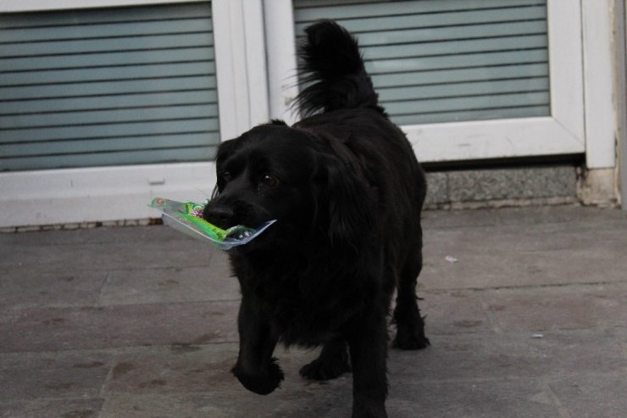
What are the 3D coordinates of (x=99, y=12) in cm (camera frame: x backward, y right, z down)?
(-1104, -148, -136)

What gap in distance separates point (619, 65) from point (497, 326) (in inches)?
150

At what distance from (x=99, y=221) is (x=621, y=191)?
3.57 m

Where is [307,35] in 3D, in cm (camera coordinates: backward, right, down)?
(-765, -3, -83)

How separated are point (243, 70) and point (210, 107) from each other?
441mm

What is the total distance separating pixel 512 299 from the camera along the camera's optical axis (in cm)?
788

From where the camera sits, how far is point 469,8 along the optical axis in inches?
434

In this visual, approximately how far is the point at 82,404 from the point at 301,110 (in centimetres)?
227

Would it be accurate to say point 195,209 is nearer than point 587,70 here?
Yes

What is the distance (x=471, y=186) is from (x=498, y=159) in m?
0.26

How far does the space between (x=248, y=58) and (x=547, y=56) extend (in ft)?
6.78

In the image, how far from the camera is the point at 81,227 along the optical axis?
1106 cm

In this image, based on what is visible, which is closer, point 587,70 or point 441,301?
point 441,301

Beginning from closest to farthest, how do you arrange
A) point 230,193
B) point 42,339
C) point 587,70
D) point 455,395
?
point 230,193, point 455,395, point 42,339, point 587,70

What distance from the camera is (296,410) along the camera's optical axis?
585 cm

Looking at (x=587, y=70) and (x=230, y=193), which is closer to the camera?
(x=230, y=193)

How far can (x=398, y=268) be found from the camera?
623 centimetres

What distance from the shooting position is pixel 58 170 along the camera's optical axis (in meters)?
11.2

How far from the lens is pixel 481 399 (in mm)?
5824

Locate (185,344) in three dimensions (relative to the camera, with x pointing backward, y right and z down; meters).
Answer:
(-7.13, -0.57, 0.60)

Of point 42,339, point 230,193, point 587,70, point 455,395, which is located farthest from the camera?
point 587,70

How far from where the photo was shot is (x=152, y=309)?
8025mm

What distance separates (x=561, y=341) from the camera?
22.4 feet
